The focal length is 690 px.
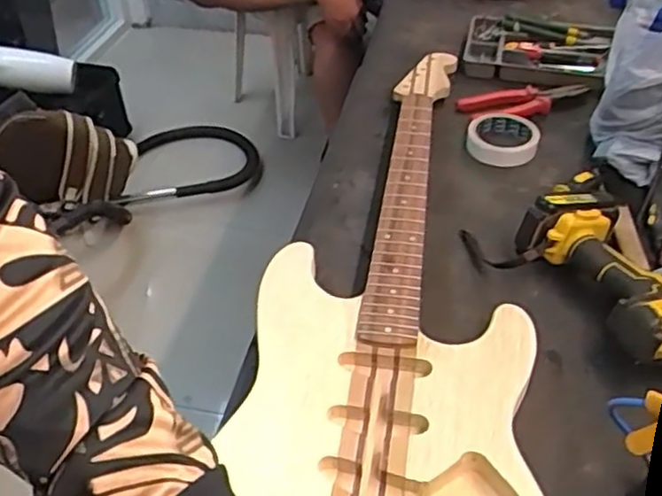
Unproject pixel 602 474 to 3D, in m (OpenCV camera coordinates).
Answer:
(0.228, 0.190, 0.584)

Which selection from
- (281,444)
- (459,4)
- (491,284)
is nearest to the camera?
(281,444)

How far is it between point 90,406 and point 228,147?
1.987 m

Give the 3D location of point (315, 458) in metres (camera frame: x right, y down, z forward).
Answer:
(-0.012, 0.174, 0.574)

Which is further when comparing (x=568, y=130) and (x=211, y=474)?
(x=568, y=130)

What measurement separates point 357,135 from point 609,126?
34.0 centimetres

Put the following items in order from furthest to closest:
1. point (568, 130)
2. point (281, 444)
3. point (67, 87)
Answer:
point (67, 87) → point (568, 130) → point (281, 444)

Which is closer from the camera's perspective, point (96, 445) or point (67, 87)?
point (96, 445)

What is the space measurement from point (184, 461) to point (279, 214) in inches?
59.98

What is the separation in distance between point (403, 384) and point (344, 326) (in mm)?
87

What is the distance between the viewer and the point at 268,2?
1844 mm

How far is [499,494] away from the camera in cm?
56.1

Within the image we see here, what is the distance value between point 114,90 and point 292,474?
5.958 feet

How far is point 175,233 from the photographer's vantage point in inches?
76.66

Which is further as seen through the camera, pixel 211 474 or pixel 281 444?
pixel 281 444

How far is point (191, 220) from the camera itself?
194.0 centimetres

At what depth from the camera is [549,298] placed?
74.2 cm

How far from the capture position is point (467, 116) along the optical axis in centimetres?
100.2

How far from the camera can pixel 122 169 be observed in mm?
1966

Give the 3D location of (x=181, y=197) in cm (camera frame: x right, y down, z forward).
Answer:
(-43.3, -14.5, 200.8)

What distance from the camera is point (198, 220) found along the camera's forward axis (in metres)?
1.935

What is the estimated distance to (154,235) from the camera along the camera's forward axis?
1.964m

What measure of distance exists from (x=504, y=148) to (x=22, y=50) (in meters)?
1.744
